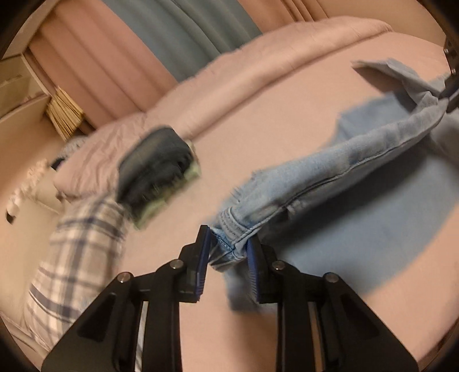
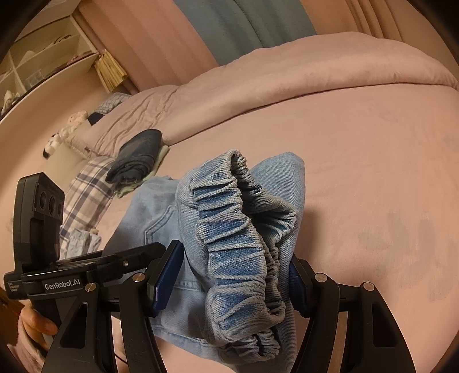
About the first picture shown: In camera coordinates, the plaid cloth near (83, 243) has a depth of 28.1 cm.
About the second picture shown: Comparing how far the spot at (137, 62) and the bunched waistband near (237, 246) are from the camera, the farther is the spot at (137, 62).
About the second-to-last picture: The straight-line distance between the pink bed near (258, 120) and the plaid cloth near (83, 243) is 46.5 cm.
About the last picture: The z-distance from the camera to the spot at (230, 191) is 8.2 cm.
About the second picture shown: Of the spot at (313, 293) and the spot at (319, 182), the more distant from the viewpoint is the spot at (319, 182).
